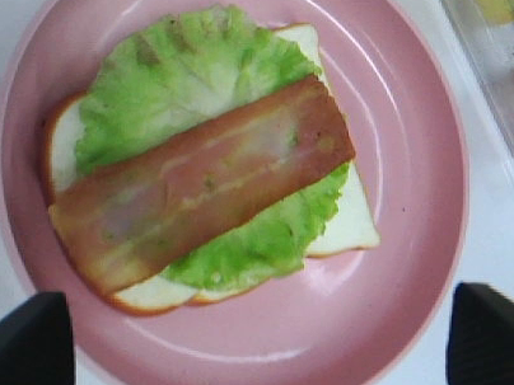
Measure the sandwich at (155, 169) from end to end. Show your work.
Real span: about 12.5 cm
Edge pixels: (48, 204), (339, 111)
Apparent span = sqrt((339 - 48)^2 + (204 - 111)^2) = 305 px
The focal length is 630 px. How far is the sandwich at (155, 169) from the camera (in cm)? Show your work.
Depth = focal length * real span / apparent span = 630 * 12.5 / 305 = 25.8 cm
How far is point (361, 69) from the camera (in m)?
0.307
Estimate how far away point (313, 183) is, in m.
0.268
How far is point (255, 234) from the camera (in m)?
0.259
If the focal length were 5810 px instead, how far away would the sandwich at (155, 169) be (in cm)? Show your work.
Depth = focal length * real span / apparent span = 5810 * 12.5 / 305 = 238.1 cm
